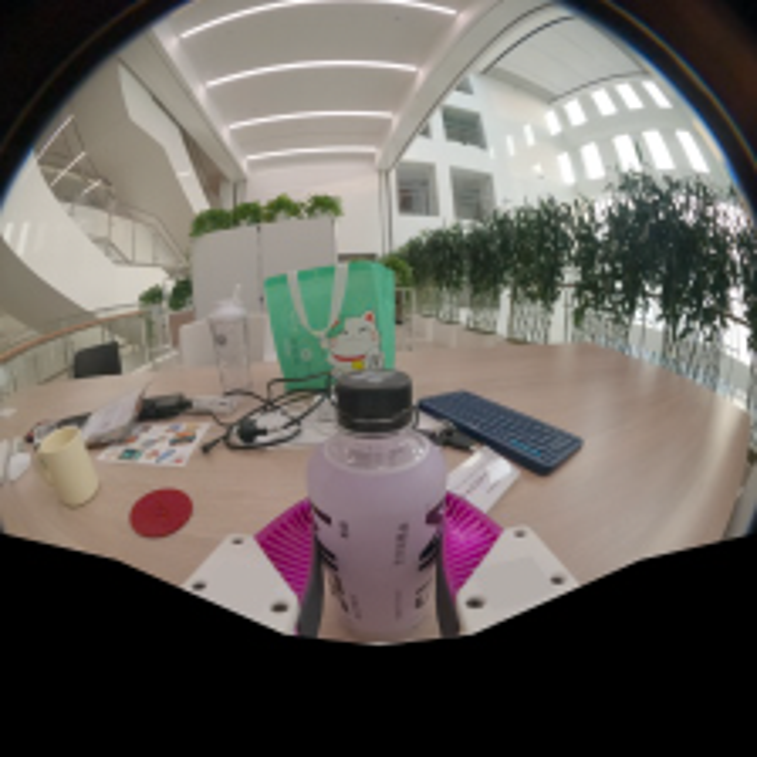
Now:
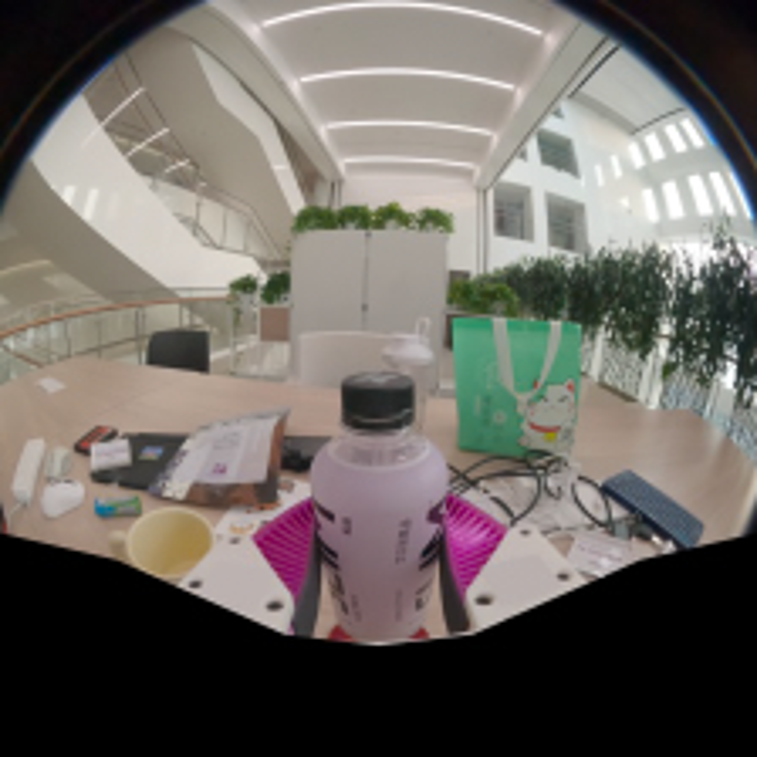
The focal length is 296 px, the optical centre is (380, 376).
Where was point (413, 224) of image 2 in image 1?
[302, 213]
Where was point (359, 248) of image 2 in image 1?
[252, 243]
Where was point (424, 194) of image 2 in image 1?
[326, 182]
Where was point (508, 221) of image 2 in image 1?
[414, 199]
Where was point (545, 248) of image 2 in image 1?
[450, 220]
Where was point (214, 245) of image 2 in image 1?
[126, 261]
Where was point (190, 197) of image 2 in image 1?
[103, 217]
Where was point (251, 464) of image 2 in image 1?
[122, 417]
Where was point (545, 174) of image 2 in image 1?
[451, 149]
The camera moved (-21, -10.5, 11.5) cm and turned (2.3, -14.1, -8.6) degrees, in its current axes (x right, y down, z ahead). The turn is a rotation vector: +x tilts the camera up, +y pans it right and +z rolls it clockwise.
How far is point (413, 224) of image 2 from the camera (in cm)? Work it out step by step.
In image 1: (302, 213)
Lens distortion: too large to triangulate
Estimated depth ≈ 264.2 cm
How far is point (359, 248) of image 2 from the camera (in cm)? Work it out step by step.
In image 1: (252, 243)
Lens distortion: too large to triangulate
Estimated depth ≈ 263.5 cm
